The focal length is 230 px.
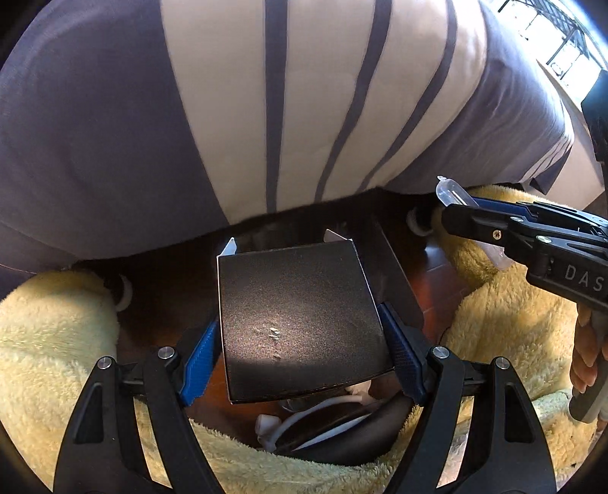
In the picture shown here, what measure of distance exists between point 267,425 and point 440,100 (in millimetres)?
509

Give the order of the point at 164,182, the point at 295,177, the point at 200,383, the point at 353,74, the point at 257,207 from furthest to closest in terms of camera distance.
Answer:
the point at 257,207, the point at 295,177, the point at 164,182, the point at 353,74, the point at 200,383

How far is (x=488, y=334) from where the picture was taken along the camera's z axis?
7.89 inches

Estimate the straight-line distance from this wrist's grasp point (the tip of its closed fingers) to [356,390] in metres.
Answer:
0.367

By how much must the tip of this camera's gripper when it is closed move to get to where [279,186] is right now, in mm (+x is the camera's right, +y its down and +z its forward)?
(-22, -86, 69)

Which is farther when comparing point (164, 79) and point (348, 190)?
point (348, 190)

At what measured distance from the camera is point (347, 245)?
11.7 cm

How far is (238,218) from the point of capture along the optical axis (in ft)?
0.774

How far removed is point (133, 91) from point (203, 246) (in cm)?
40.0

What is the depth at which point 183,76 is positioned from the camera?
75 millimetres

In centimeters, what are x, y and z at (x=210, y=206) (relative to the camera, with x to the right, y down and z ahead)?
(-8.2, -3.3, 19.0)

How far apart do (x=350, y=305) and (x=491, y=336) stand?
0.236 meters

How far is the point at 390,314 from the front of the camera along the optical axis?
97 mm

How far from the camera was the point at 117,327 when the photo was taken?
0.936ft

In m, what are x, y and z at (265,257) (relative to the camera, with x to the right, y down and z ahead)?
(-0.019, 0.006, 0.110)

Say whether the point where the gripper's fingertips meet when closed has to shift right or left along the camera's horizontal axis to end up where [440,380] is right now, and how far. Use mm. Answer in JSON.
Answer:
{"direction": "right", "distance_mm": 43}

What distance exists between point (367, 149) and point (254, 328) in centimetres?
16.1

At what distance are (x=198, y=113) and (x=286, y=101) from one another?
0.156 feet

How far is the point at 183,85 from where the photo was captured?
79 mm

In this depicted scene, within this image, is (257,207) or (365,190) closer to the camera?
(257,207)

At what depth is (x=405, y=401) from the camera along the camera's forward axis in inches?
9.08

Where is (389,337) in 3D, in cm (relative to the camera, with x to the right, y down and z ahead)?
(3.7, 4.0, 9.1)

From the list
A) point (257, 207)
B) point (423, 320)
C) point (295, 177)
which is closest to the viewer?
point (295, 177)

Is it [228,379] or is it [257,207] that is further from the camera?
[257,207]

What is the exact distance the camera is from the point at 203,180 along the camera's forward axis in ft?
0.499

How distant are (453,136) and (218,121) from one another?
20.4cm

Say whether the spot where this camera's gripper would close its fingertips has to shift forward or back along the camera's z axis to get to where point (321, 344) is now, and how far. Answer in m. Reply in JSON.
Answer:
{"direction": "back", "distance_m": 0.041}
